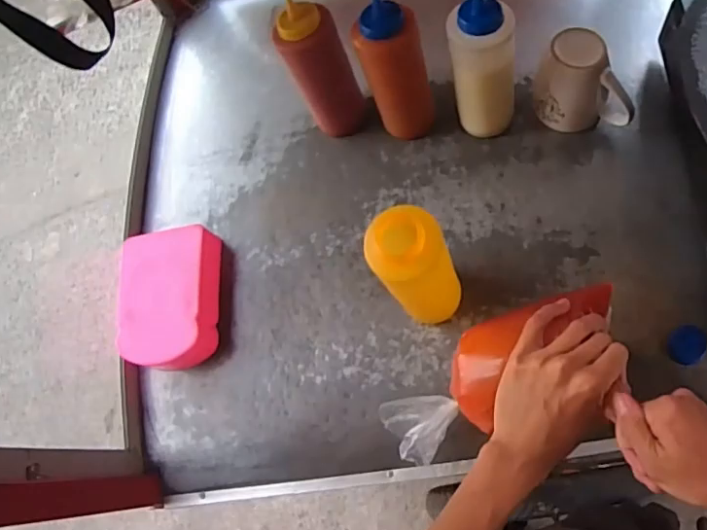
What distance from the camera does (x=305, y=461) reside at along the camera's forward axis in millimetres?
593

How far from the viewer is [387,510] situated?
1.52m

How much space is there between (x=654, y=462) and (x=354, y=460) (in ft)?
0.98

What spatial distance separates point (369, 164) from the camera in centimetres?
66.1

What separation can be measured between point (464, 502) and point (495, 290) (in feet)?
0.77

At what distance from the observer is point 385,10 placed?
490mm

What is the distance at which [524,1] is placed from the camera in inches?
27.71

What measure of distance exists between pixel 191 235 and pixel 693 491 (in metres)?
0.54

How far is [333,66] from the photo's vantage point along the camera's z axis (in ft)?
1.91

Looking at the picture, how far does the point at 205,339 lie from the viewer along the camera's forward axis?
63.3cm

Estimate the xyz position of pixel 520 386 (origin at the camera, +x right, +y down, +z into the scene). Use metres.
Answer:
(0.128, 0.094, 0.441)

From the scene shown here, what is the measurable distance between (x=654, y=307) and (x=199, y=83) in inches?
24.92

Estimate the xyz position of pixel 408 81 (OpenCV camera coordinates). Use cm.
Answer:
(4.4, -18.1, 57.8)

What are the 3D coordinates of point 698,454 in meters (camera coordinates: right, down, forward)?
(0.231, 0.128, 0.343)

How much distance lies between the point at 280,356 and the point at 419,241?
0.26 meters

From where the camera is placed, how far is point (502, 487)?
42.0 cm

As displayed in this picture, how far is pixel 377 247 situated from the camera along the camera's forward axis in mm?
443
